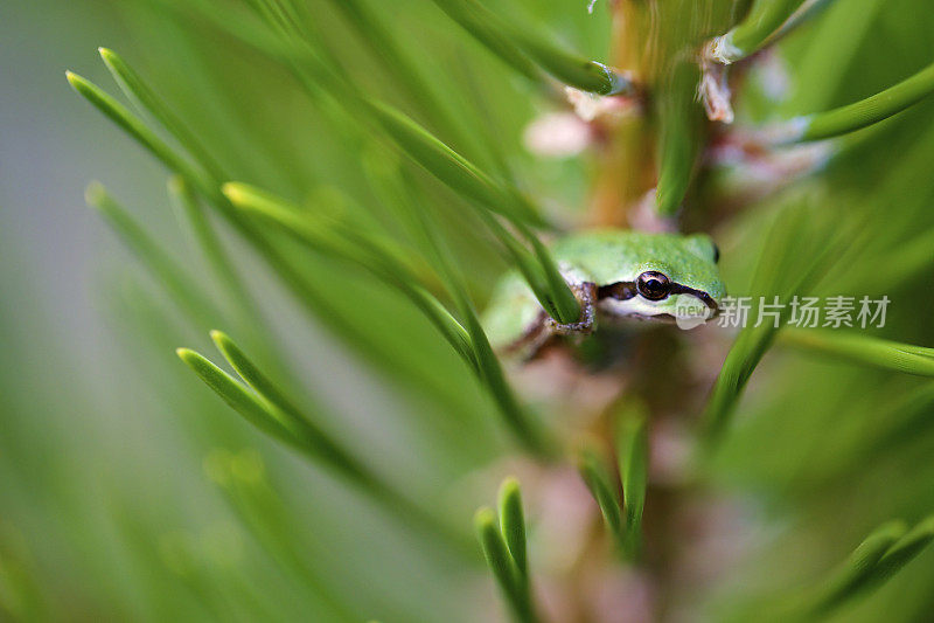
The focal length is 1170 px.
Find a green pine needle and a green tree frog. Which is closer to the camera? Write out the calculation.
Green pine needle: at (633, 475), depth ≈ 12.9 cm
Green tree frog: at (612, 285), depth ≈ 15.3 cm
Depths: 12.9 < 15.3
Answer: green pine needle
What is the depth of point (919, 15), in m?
0.150
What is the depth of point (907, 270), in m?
0.148
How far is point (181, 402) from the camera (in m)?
0.193
